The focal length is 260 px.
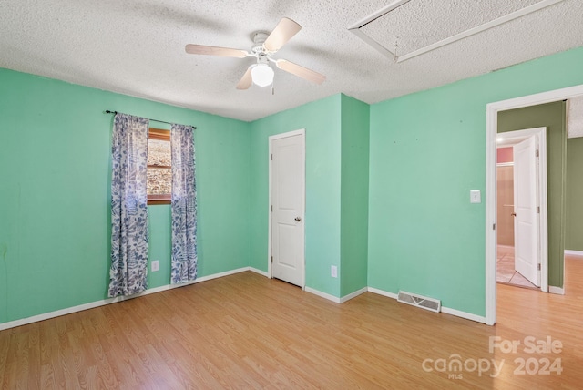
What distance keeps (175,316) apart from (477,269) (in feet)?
10.5

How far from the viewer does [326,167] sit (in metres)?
3.26

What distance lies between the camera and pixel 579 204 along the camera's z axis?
5.46m

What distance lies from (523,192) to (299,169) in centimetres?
331

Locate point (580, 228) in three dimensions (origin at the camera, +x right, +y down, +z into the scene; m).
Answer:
(6.11, 0.70, 5.48)

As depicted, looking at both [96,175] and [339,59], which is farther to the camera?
[96,175]

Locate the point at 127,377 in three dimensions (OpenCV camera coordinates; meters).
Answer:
(-1.18, 1.31, 1.86)

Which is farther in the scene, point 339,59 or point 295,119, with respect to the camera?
point 295,119

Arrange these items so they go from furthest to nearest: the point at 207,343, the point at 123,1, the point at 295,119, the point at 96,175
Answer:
the point at 295,119
the point at 96,175
the point at 207,343
the point at 123,1

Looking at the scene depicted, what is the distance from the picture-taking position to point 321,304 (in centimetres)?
306

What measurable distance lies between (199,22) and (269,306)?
2.80 metres

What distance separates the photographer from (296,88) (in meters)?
2.98

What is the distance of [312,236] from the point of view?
343 centimetres

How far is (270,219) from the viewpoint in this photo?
4.08 m

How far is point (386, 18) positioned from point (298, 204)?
7.77ft

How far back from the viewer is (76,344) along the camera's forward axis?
2244 mm

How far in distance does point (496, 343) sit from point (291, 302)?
1959 millimetres

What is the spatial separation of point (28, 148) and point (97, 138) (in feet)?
1.91

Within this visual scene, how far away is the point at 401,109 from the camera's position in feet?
10.6

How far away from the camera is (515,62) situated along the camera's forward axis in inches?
92.8

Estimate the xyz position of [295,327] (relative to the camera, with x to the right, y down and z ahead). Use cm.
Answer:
(4, 130, 254)

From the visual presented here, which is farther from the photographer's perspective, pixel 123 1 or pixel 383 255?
pixel 383 255

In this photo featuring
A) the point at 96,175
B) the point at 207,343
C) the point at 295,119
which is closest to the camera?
the point at 207,343
